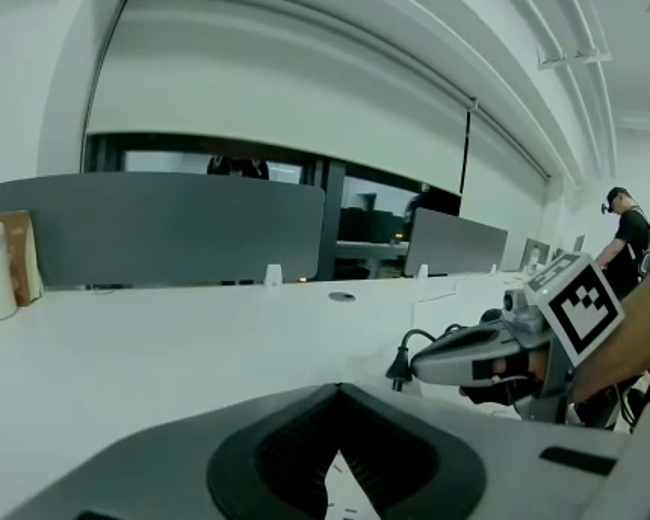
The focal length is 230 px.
is pixel (241, 135) further away than 40 centimetres from cam
[A] Yes
[B] No
A
Tell me which of pixel (198, 218) and pixel (336, 170) sits nearer to the lens.
[A] pixel (336, 170)
[B] pixel (198, 218)
B
Which object, pixel (254, 283) or pixel (262, 136), has more distance to the camera?
[A] pixel (262, 136)
[B] pixel (254, 283)
A
